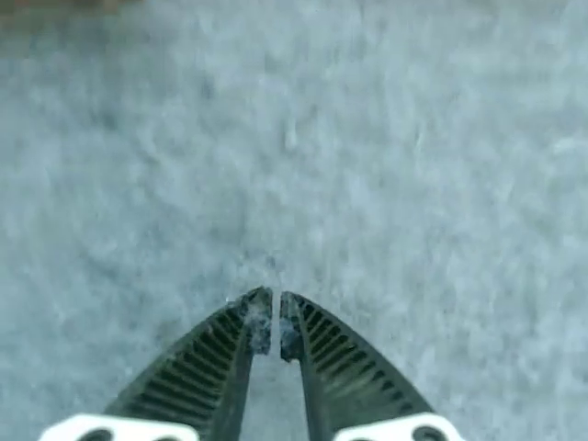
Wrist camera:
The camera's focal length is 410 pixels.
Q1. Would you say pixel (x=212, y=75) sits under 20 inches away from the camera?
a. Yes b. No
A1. a

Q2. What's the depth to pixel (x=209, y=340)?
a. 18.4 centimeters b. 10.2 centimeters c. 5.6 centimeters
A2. b

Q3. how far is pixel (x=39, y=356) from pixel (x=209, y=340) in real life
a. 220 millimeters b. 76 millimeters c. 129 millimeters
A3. b

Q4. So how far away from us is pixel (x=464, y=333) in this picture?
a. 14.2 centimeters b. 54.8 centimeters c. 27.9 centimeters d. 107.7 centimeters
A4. a

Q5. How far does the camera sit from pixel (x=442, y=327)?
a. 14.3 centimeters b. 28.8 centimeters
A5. a

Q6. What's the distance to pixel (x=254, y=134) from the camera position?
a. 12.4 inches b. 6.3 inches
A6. b

